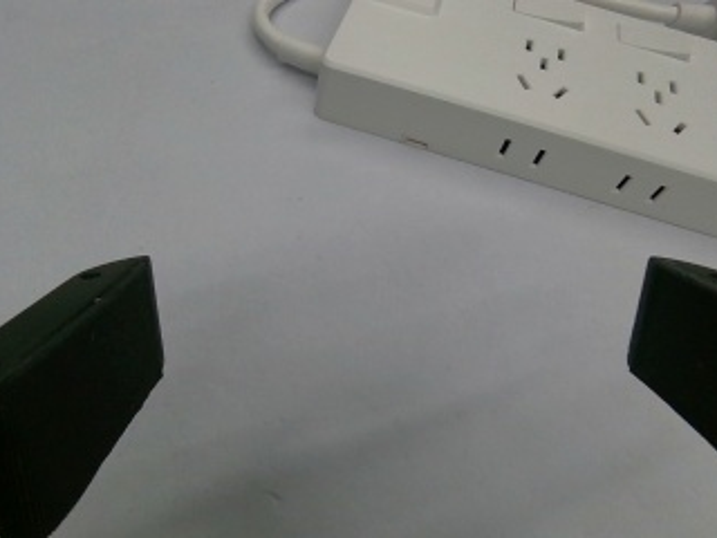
<question>Check which of the point at [715, 164] and the point at [238, 458] is farther from the camera.</question>
<answer>the point at [715, 164]</answer>
<question>Can you tell how far the power strip at [608, 115] is from the camera?</question>
<answer>It's roughly 6.7 in from the lens.</answer>
<question>Looking at this photo, what's the depth of the point at [66, 68]?</question>
<answer>About 7.2 in.</answer>
<question>Give me the depth of the point at [323, 225].</question>
<answer>Maybe 6.3 in.</answer>
<question>Do you think the point at [326, 424] or the point at [63, 66] is closer to the camera?</question>
<answer>Going with the point at [326, 424].</answer>
<question>how far between the point at [66, 409] and the power strip at [608, 115]</question>
<answer>Around 7.1 in.</answer>
<question>Not the pixel distance, the real one: how far is the point at [238, 458] from the point at [66, 68]?</question>
<answer>About 6.3 in.</answer>
